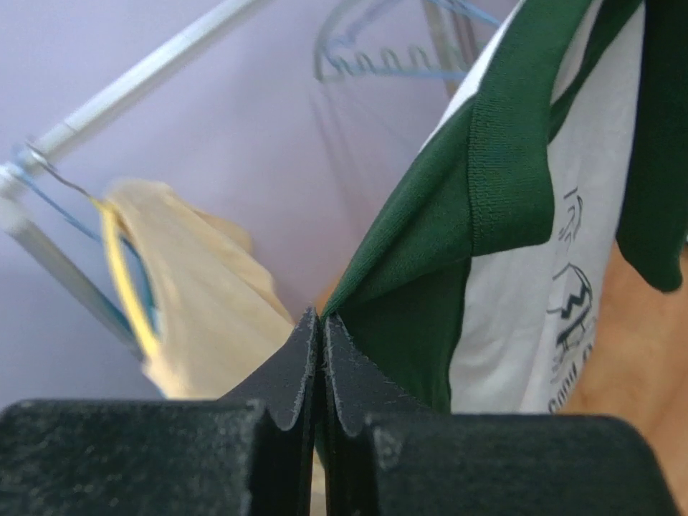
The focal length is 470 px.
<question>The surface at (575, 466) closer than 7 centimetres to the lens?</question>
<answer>yes</answer>
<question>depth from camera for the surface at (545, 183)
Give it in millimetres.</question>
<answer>roughly 147 millimetres</answer>
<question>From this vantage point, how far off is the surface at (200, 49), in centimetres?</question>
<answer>roughly 43.0 centimetres</answer>
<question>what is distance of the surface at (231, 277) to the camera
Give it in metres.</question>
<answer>roughly 0.556 metres</answer>
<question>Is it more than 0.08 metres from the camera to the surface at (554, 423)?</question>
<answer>no</answer>
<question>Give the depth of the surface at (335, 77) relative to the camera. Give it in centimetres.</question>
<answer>roughly 81.5 centimetres</answer>
